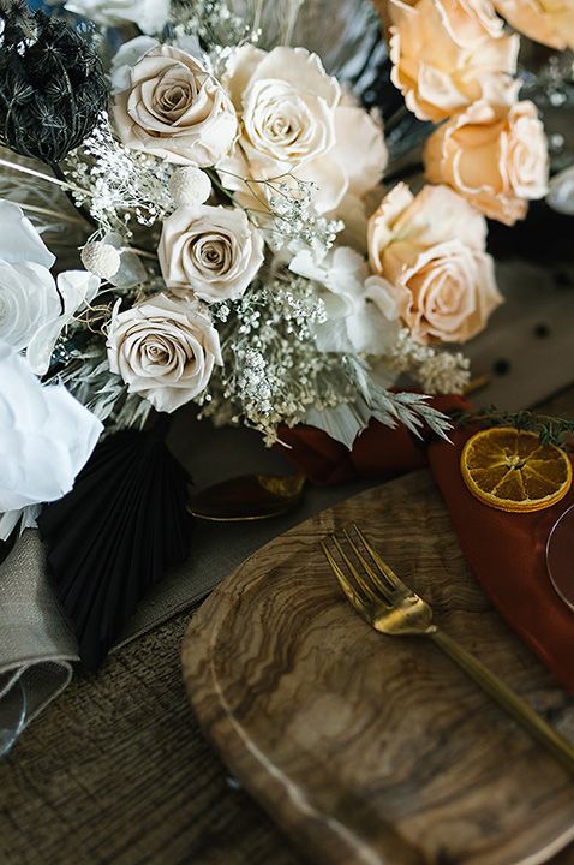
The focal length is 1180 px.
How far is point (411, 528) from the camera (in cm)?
53.2
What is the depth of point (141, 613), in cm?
53.1
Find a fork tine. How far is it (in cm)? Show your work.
Position in the image: (381, 562)
Opposite edges: (353, 523), (410, 592)
Span in the image = √((410 − 353)² + (592 − 523)²) = 89 px
Actual span ≈ 3.8 cm
Depth = focal length × actual span ÷ span in the image = 1180 × 3.8 ÷ 89 = 50.4 cm
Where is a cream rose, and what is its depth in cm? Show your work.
Position in the image: (300, 126)
Opposite edges: (228, 64), (371, 188)
Span in the image = √((371 − 228)² + (188 − 64)²) = 189 px
Actual span ≈ 8.7 cm
Depth = focal length × actual span ÷ span in the image = 1180 × 8.7 ÷ 189 = 54.3 cm
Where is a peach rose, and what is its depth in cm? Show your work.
Position in the image: (435, 262)
Opposite edges: (401, 184), (466, 339)
Span in the image = √((466 − 401)² + (339 − 184)²) = 168 px
Actual span ≈ 8.5 cm
Depth = focal length × actual span ÷ span in the image = 1180 × 8.5 ÷ 168 = 59.7 cm
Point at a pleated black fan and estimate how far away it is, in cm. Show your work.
Position in the image: (115, 536)
Opposite edges: (84, 663), (151, 430)
Span in the image = √((151 − 84)² + (663 − 430)²) = 242 px
Actual span ≈ 11.1 cm
Depth = focal length × actual span ÷ span in the image = 1180 × 11.1 ÷ 242 = 54.1 cm
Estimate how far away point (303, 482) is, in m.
0.584
